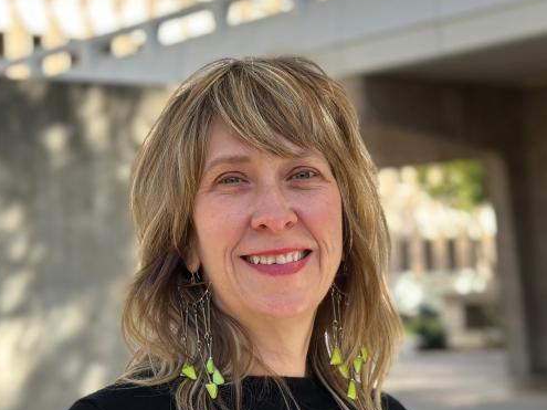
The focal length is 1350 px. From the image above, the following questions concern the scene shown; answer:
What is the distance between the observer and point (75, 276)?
26.8ft

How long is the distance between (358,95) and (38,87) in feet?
34.2

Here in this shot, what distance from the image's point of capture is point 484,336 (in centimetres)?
3142

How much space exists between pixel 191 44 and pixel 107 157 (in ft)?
37.1

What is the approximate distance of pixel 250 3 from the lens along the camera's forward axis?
2234 inches

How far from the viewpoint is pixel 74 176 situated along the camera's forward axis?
8229mm

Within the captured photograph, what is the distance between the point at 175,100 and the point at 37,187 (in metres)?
5.74

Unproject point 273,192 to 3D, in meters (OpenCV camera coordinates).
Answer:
(0.00, -0.02, 2.37)

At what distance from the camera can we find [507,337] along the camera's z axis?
21.9 metres

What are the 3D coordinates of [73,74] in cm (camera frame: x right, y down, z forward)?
(-331, -216, 2228)

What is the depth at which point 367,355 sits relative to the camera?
2791 millimetres

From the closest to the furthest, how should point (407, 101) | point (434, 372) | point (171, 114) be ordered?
point (171, 114) < point (407, 101) < point (434, 372)

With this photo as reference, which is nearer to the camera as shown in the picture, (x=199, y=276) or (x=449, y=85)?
(x=199, y=276)

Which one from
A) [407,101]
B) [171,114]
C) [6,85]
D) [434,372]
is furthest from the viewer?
[434,372]

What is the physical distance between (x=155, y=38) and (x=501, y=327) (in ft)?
48.5

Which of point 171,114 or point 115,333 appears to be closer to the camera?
point 171,114

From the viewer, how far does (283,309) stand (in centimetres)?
241

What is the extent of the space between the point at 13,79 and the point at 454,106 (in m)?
12.8

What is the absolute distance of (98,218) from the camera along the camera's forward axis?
329 inches

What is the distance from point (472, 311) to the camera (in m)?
33.5

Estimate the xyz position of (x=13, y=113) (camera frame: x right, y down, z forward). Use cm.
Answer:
(-153, -54, 792)

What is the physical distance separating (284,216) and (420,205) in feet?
230

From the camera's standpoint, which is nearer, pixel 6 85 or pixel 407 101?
pixel 6 85
